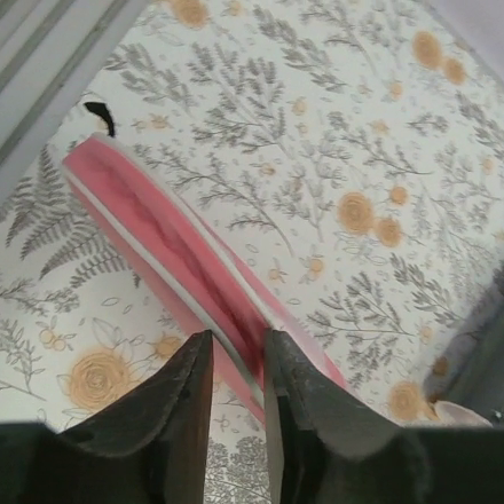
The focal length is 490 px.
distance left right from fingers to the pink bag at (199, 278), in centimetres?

1.3 cm left

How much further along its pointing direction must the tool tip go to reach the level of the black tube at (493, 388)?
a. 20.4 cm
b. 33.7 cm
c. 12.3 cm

c. 12.3 cm

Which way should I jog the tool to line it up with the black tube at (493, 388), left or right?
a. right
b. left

a. right

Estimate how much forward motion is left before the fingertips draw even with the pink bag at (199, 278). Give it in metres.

0.016 m

